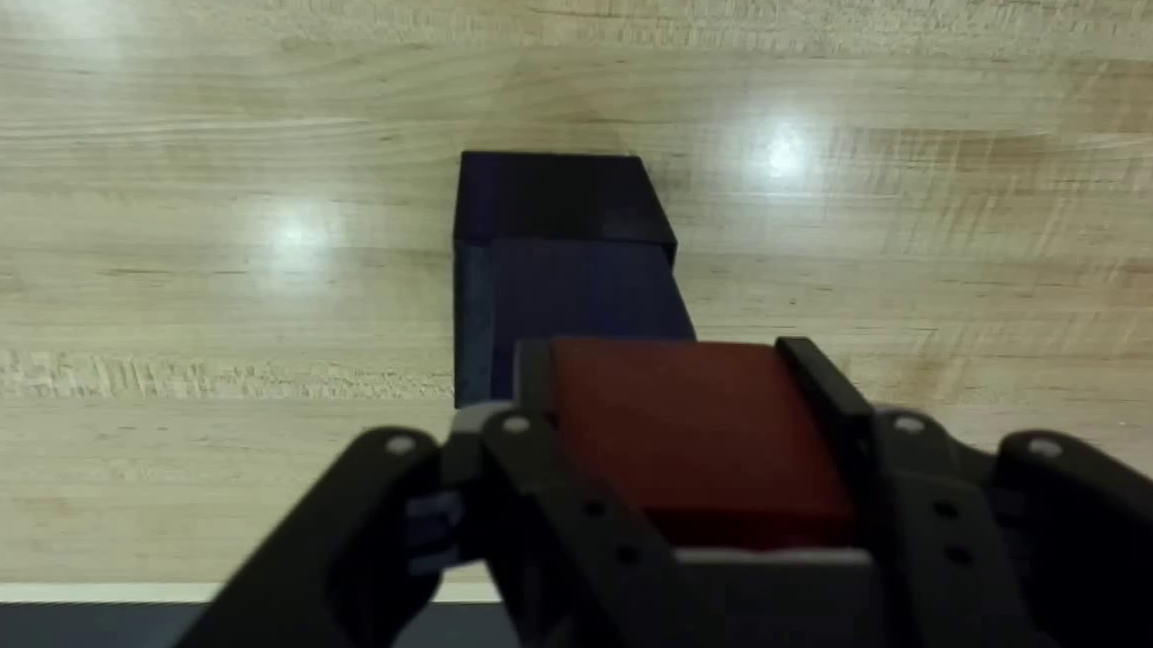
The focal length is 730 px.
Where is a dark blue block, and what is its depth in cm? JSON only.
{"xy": [588, 287], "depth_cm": 19.7}
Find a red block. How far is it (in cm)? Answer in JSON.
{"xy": [693, 433], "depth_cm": 13.4}
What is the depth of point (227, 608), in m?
0.08
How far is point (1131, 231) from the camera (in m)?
0.29
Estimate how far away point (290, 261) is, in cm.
29.2
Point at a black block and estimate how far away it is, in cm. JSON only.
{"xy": [558, 195], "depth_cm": 24.0}
